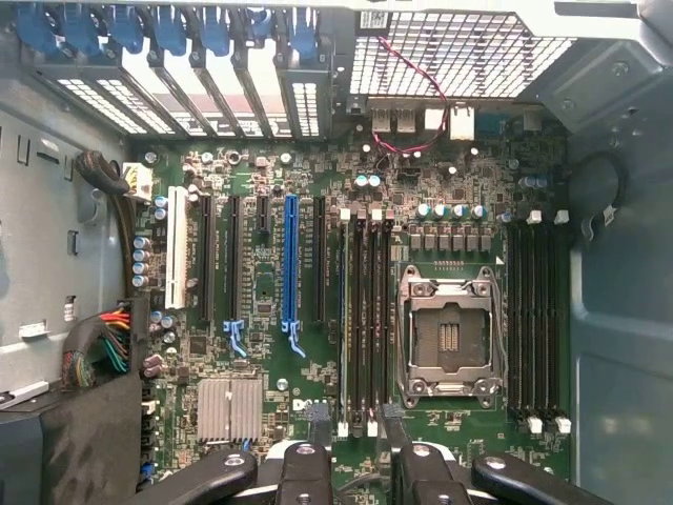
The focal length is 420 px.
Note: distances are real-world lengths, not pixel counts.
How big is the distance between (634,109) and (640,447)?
0.639 feet

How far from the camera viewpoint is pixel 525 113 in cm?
29.4

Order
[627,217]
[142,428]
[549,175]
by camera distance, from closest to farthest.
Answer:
[627,217]
[142,428]
[549,175]

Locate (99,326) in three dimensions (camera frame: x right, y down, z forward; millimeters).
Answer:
(-144, 42, 250)

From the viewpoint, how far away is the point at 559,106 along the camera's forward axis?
257 mm

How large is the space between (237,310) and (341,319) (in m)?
0.075

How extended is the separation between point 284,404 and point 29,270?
18.2 cm

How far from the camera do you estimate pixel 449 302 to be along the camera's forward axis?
0.988 ft

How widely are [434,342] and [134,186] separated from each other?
241 mm

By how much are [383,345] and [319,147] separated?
0.155 meters

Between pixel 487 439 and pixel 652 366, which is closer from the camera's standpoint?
pixel 652 366

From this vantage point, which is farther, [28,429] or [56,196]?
[56,196]

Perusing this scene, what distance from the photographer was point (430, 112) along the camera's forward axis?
0.936ft

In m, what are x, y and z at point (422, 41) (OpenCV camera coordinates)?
(0.045, -0.111, 0.212)

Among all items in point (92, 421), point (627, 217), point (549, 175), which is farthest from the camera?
point (549, 175)

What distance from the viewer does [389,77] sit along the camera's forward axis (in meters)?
0.254

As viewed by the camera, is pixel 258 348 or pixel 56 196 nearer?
pixel 56 196

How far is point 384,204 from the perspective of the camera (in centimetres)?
31.2

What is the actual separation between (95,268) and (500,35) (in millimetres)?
273

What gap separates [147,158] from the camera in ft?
1.013

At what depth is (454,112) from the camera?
285mm

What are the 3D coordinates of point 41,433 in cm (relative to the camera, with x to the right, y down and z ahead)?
(-13.3, 8.0, 18.5)

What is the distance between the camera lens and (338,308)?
307 mm
